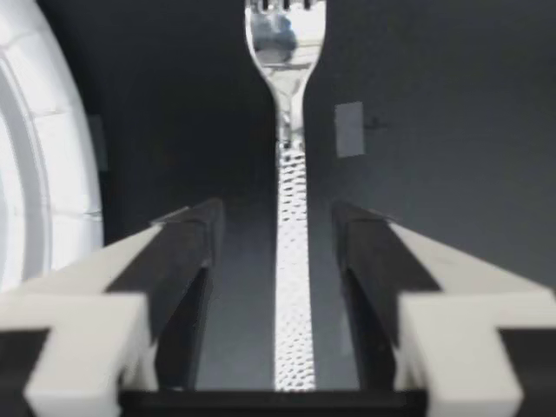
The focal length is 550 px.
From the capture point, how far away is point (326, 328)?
8.62 inches

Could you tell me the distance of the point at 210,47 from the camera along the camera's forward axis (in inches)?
7.15

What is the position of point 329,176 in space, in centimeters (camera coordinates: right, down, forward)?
(2.0, -1.4, 20.0)

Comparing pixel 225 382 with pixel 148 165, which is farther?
pixel 225 382

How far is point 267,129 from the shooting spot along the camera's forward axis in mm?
192

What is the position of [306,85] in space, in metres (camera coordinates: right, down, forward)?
(0.011, -0.045, 0.189)

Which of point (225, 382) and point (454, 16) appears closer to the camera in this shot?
point (454, 16)

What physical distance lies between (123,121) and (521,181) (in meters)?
0.15

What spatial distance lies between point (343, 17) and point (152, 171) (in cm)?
8.3

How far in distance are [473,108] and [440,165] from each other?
2.3 cm

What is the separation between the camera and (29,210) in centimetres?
17.8

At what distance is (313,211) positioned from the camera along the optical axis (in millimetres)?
203

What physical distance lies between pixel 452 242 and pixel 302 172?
0.220 feet

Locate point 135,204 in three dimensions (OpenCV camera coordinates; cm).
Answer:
(-4.9, -0.4, 19.4)

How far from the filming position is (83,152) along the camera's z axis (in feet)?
0.57

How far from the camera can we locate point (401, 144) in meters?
0.20

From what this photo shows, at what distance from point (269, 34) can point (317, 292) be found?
0.10 m

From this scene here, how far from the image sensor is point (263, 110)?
19.0cm

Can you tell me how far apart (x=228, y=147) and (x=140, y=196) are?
0.115 ft

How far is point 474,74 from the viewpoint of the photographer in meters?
0.20

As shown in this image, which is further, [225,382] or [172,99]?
[225,382]
